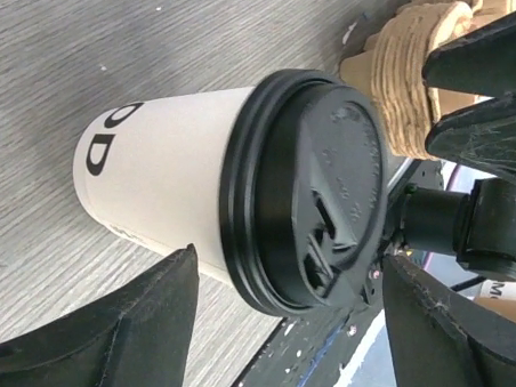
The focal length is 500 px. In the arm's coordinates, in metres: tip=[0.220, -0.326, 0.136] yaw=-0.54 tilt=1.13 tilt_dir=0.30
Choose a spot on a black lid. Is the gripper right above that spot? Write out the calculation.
Black lid: at (305, 171)
Where the gripper would land: (288, 259)
Offset right in the image ≈ 0.006 m
Offset up in the image ≈ 0.027 m
Image right, in the arm's axes = (cos(yaw), sin(yaw)) = (cos(-0.54), sin(-0.54)) = (0.858, -0.514)
Image up, in the arm's axes = (-sin(yaw), cos(yaw)) = (0.514, 0.858)
Move = offset right * image right + offset up * image up = 0.006 * (0.858, -0.514) + 0.027 * (0.514, 0.858) = (0.019, 0.020) m
New position = tip + move = (0.220, -0.326) + (0.019, 0.020) = (0.239, -0.306) m
Length of the move = sqrt(0.019^2 + 0.020^2) = 0.028 m
Lined up (within 0.02 m)? 0.028 >= 0.02, so no
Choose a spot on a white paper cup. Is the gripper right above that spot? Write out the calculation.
White paper cup: at (220, 171)
Where the gripper would land: (288, 259)
Offset right in the image ≈ -0.007 m
Offset up in the image ≈ 0.026 m
Image right, in the arm's axes = (cos(yaw), sin(yaw)) = (cos(-0.54), sin(-0.54)) = (0.858, -0.514)
Image up, in the arm's axes = (-sin(yaw), cos(yaw)) = (0.514, 0.858)
Move = offset right * image right + offset up * image up = -0.007 * (0.858, -0.514) + 0.026 * (0.514, 0.858) = (0.007, 0.026) m
New position = tip + move = (0.220, -0.326) + (0.007, 0.026) = (0.227, -0.300) m
Length of the move = sqrt(0.007^2 + 0.026^2) = 0.027 m
Lined up (within 0.02 m)? 0.027 >= 0.02, so no
